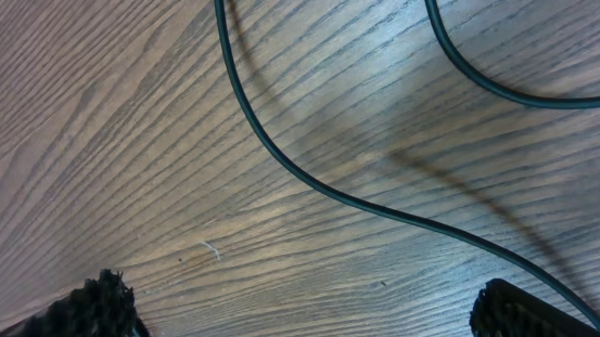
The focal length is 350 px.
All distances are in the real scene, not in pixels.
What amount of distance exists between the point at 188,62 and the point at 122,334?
155 mm

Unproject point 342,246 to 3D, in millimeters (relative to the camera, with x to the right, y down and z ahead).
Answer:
(25, 46, 207)

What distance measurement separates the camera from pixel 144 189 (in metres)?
0.250

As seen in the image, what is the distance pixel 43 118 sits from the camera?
10.47 inches

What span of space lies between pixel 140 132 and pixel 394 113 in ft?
0.541

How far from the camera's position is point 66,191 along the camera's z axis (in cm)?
28.1

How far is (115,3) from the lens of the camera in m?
0.214

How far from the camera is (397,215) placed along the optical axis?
0.158 meters

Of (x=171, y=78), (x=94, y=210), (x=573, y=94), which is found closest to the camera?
(x=573, y=94)

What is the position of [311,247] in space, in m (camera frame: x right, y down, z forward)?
(0.008, 0.048, 0.215)

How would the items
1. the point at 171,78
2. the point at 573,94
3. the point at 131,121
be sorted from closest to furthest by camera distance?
the point at 573,94 → the point at 171,78 → the point at 131,121

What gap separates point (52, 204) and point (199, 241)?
0.463 feet

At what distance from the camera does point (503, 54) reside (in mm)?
150

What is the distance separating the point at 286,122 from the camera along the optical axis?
19.6 centimetres

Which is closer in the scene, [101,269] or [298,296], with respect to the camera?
[298,296]

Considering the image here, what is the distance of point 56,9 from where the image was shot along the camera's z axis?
0.760 feet

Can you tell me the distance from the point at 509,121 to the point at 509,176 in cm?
2.6

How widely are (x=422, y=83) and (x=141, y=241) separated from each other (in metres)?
0.225

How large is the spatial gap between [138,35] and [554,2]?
216 mm

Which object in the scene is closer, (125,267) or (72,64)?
(72,64)

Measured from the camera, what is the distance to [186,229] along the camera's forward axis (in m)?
0.247

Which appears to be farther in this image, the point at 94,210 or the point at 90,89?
the point at 94,210

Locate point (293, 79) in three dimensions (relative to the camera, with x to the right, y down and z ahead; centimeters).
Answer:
(-0.3, -4.7, 18.8)
